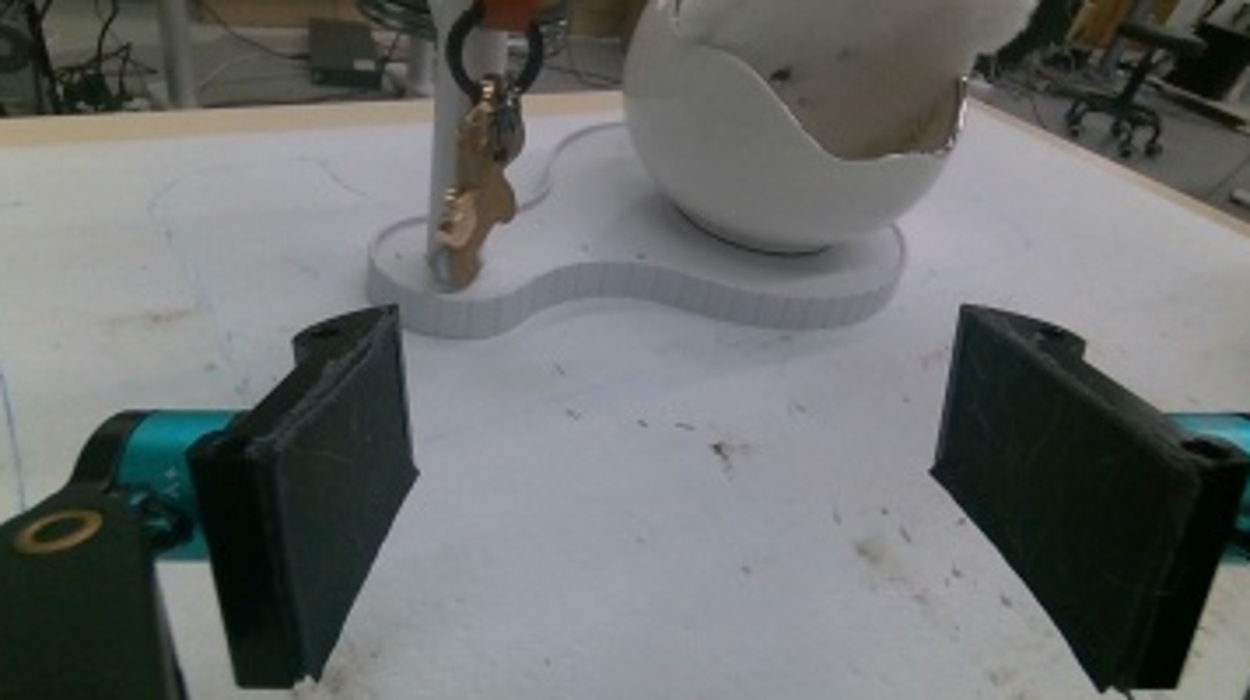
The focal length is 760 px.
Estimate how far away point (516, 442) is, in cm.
22.3
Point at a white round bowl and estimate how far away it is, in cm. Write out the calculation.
Location: (775, 197)
Edges: (636, 38), (913, 203)
Size in pixels = sqrt((913 - 636)^2 + (203 - 38)^2) = 322 px
Actual size ≈ 12.3 cm
Depth = focal length * actual size / size in pixels = 760 * 12.3 / 322 = 29.0 cm
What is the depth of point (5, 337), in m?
0.22
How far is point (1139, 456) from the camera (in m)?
0.07
